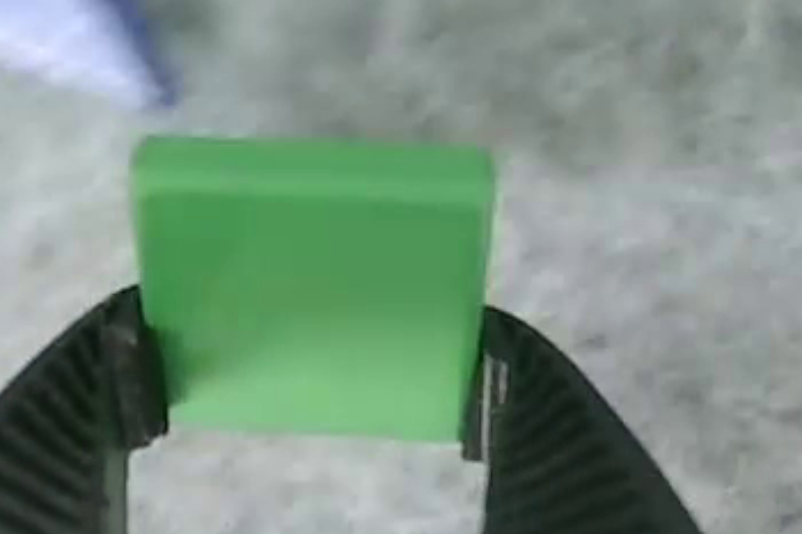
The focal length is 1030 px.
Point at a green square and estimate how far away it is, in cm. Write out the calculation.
Position in the image: (312, 269)
Endpoints: (142, 279), (483, 295)
Span in pixels = sqrt((483 - 142)**2 + (295 - 279)**2) = 341 px
Actual span ~ 3.5 cm
Distance from the camera = focal length * actual span / span in pixels = 1030 * 3.5 / 341 = 10.6 cm
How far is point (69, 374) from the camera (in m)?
0.104
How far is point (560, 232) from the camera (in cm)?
14.6
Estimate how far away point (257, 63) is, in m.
0.135
